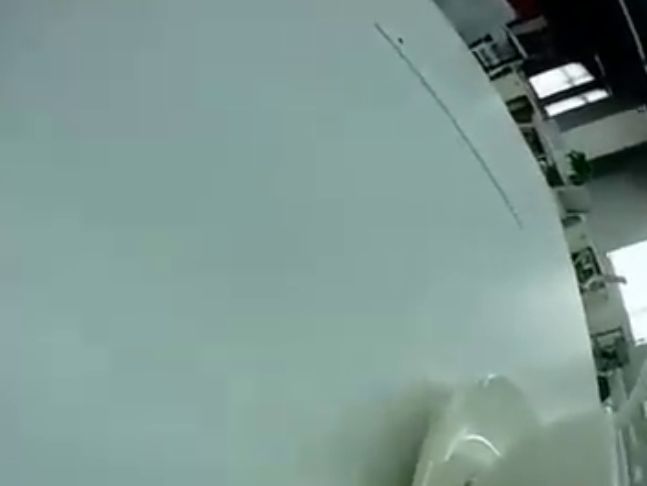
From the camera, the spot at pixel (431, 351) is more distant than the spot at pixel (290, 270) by 0.040 metres.
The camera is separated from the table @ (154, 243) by 0.092 metres.
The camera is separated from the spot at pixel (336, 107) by 0.188 metres.
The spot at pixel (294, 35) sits 0.188 metres from the camera.
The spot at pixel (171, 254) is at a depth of 0.094 metres.
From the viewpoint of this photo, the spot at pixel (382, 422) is 0.119 metres away.
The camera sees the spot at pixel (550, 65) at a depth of 4.817 metres.
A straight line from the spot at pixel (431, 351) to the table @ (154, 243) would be 0.124 metres long.
